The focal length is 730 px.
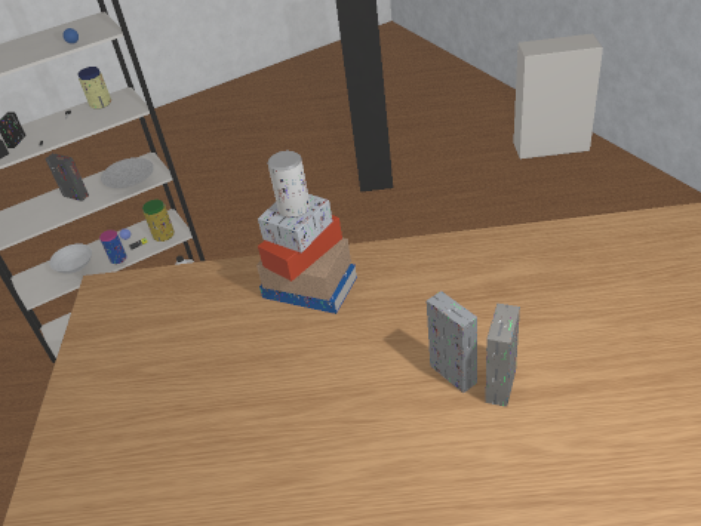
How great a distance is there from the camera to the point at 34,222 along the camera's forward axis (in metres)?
2.633

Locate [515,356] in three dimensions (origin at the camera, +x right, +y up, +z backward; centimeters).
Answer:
(30.6, -17.4, -134.7)

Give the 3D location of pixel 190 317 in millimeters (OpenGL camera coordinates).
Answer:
(-353, -123, -1632)

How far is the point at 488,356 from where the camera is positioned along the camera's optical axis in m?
1.276

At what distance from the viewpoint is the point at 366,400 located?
1.402 metres

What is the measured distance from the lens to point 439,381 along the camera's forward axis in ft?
4.647

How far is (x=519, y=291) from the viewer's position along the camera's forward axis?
1.575m

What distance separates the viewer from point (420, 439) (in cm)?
132.2

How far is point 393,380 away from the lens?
4.700 ft

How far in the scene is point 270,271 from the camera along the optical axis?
1.578 meters

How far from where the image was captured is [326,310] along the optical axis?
1.592 m

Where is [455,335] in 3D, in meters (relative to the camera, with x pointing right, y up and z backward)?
(0.188, -0.130, -1.300)
